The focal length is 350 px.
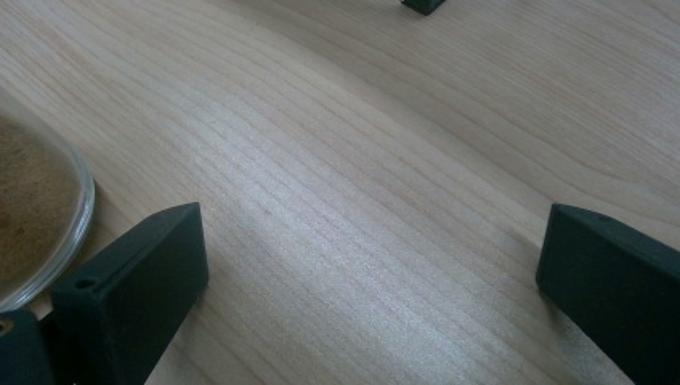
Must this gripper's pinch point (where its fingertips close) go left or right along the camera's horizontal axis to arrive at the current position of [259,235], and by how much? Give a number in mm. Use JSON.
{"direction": "left", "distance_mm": 30}

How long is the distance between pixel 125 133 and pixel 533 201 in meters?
0.12

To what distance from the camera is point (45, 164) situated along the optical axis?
83mm

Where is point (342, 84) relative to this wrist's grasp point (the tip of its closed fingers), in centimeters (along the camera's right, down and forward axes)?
(-0.8, -4.2, 0.1)

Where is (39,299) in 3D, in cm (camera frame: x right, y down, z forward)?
(-6.7, 2.4, 7.8)

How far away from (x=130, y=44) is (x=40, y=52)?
0.102 feet

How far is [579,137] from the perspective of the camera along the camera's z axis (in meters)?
0.10

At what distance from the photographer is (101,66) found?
0.391 ft

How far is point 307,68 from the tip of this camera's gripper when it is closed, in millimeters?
52

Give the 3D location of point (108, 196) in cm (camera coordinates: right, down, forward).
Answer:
(-6.4, 0.1, 9.6)

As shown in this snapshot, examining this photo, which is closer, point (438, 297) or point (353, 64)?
point (438, 297)

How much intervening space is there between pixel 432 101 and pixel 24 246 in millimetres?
112

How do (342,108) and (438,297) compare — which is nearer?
(438,297)

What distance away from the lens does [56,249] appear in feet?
0.27

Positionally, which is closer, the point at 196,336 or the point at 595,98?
the point at 196,336

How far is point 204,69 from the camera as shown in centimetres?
11.8

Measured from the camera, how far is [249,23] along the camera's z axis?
12.8 centimetres

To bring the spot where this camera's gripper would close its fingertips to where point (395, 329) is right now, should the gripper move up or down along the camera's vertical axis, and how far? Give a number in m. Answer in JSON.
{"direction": "down", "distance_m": 0.025}

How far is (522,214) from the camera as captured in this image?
0.09m

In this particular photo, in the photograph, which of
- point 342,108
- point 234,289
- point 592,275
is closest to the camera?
point 592,275

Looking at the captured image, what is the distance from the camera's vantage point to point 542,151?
0.331ft

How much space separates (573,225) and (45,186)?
11.6 centimetres

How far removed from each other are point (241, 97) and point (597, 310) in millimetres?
106

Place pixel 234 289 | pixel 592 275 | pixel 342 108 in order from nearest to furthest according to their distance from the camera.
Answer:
pixel 592 275, pixel 234 289, pixel 342 108

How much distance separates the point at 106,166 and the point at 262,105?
1.91 inches

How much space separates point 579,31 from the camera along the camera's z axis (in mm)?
124

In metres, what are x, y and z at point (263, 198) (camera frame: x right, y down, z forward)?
(-0.021, 0.002, 0.095)
